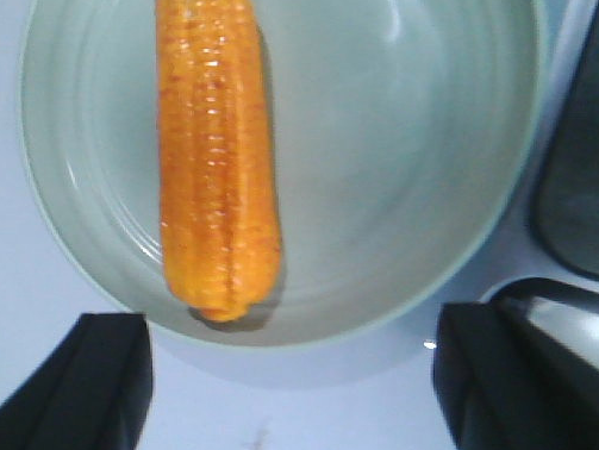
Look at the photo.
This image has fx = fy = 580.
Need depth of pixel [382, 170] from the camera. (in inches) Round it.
9 in
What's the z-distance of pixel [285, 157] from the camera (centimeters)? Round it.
23 cm
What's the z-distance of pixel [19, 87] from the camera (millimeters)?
231 mm
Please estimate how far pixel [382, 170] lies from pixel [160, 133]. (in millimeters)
83 mm
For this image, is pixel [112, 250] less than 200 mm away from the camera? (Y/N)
N
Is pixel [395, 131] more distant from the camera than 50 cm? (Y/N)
N
